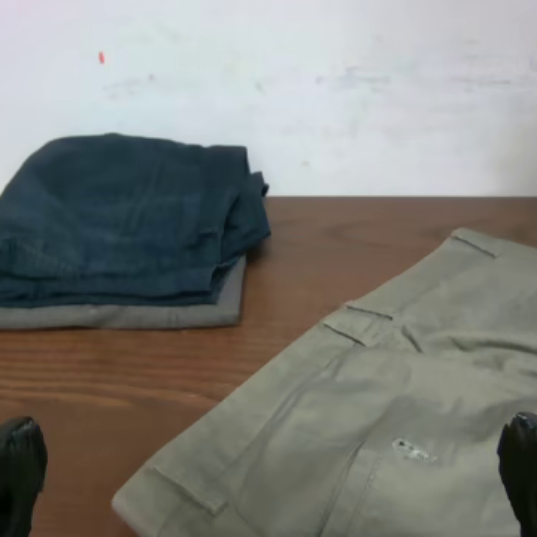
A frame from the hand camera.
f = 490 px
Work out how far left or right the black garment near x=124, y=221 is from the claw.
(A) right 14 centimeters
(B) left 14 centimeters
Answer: B
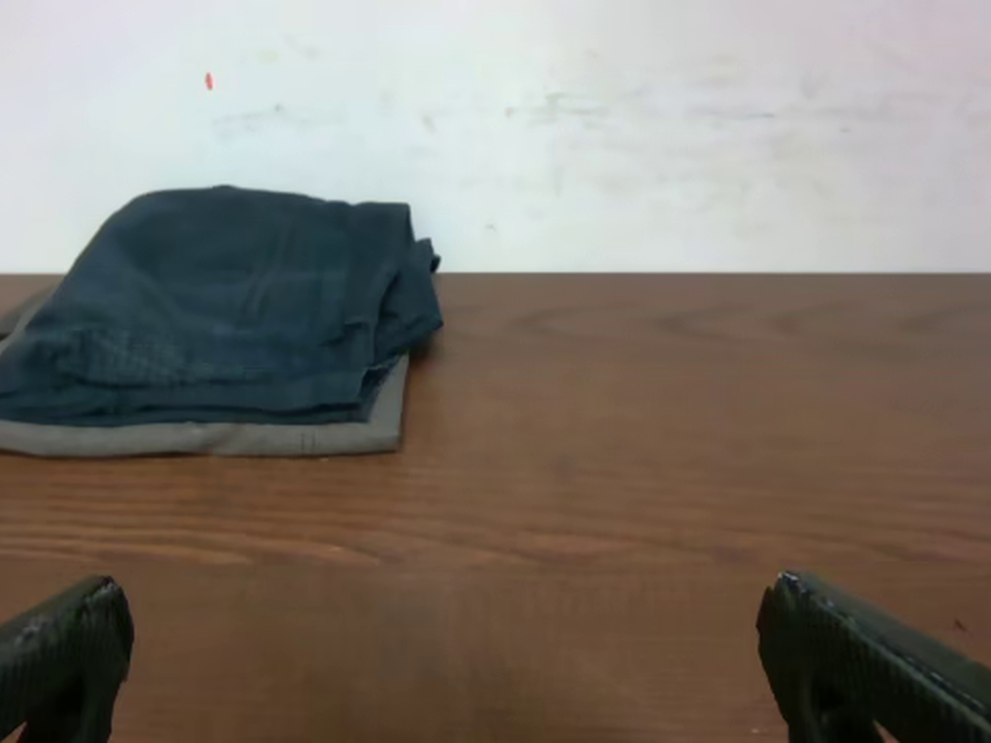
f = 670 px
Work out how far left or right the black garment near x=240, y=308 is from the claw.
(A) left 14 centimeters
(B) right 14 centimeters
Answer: A
